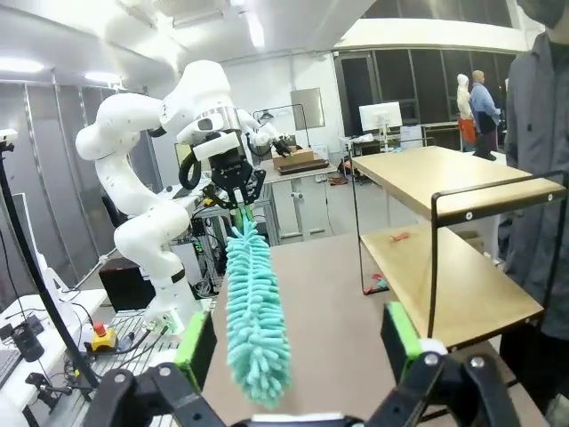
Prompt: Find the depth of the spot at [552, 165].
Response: Roughly 461 mm.

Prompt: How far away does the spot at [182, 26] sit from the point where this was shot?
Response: Roughly 3377 mm.

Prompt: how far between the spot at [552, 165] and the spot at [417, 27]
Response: Roughly 6634 mm.

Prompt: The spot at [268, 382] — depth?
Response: Roughly 297 mm.

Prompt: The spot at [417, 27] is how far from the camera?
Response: Roughly 5347 mm.

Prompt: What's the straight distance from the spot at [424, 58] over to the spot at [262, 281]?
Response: Roughly 7426 mm.

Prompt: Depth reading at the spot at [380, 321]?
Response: Roughly 666 mm.

